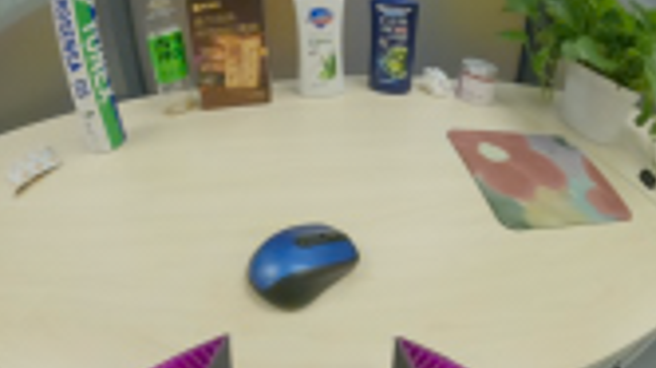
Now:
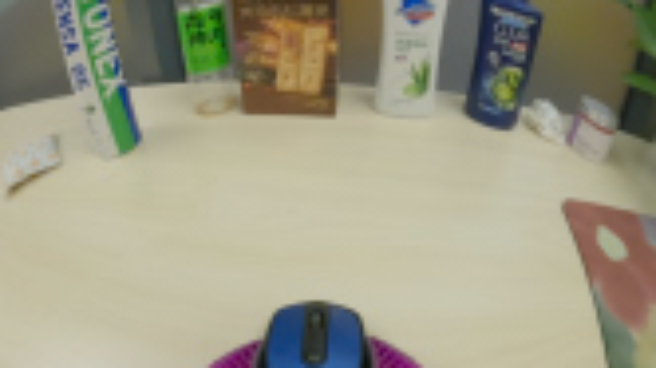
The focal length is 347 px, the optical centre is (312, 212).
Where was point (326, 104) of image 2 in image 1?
[263, 94]
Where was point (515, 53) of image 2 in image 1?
[399, 35]
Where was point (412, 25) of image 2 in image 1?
[319, 28]
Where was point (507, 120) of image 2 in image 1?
[402, 87]
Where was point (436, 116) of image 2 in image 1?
[346, 92]
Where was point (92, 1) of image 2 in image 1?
[90, 31]
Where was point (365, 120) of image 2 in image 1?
[293, 102]
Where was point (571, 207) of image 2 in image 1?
[454, 134]
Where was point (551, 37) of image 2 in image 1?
[441, 19]
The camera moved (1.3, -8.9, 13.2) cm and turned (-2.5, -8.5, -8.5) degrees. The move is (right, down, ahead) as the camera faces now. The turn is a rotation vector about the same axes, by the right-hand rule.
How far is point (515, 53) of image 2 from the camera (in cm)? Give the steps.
In image 1: (399, 35)
Lens distortion: too large to triangulate
Depth ≈ 32.1 cm
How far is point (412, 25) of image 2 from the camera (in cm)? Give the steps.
In image 1: (319, 28)
Lens distortion: too large to triangulate
Depth ≈ 32.9 cm
